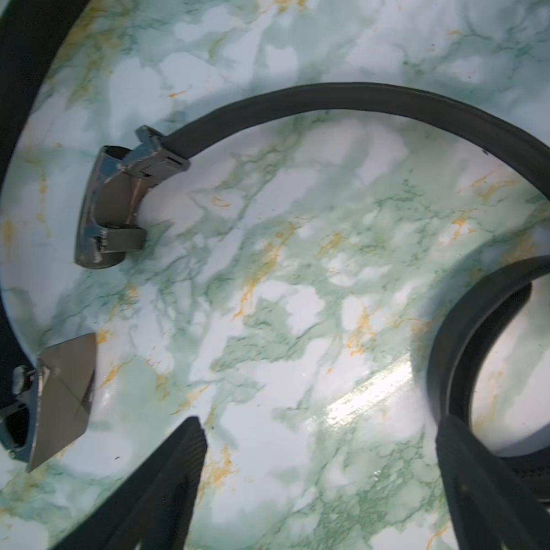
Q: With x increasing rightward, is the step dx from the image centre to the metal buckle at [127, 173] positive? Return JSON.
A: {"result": "no"}
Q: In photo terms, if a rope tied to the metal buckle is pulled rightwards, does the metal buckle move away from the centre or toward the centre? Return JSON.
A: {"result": "toward the centre"}
